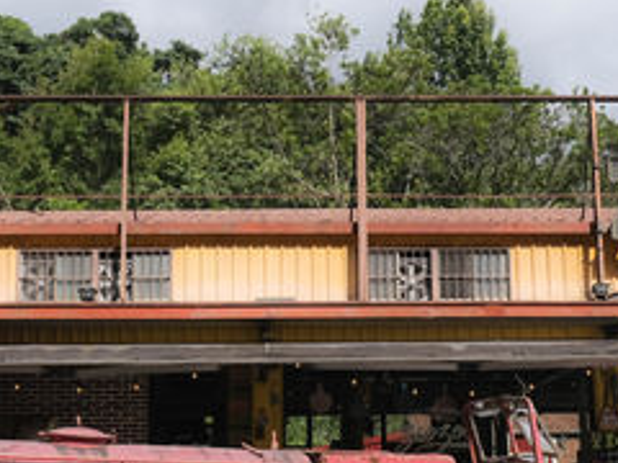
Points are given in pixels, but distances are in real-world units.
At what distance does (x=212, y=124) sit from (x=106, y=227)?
81.4ft

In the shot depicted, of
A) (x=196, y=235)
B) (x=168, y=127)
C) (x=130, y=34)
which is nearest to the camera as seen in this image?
(x=196, y=235)

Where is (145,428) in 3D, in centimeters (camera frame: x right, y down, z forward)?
(-223, 269, 1326)

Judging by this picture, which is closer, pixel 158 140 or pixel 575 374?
pixel 575 374

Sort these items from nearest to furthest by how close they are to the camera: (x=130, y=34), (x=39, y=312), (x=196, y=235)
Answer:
1. (x=39, y=312)
2. (x=196, y=235)
3. (x=130, y=34)

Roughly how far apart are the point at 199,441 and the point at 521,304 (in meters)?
4.67

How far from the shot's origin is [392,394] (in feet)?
44.7

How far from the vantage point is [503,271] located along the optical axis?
48.5 ft

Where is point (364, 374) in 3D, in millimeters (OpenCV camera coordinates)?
(757, 1962, 13432)

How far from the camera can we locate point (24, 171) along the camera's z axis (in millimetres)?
39469

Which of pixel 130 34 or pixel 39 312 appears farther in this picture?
pixel 130 34

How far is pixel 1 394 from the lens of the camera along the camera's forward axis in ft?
43.4

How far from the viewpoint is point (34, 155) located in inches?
1557

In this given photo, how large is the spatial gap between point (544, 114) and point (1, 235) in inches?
1013

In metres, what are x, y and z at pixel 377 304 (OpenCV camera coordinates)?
(0.87, 0.94, 12.53)

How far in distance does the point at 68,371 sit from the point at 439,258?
5.85m

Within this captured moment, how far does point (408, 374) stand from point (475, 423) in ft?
12.6

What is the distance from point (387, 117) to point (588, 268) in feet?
76.0

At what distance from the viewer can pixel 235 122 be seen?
37.7m

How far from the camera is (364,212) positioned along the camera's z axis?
1339cm

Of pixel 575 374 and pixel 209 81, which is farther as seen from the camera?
pixel 209 81

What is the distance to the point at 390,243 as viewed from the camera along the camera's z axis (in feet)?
49.6

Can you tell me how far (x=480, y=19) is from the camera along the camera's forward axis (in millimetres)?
48446
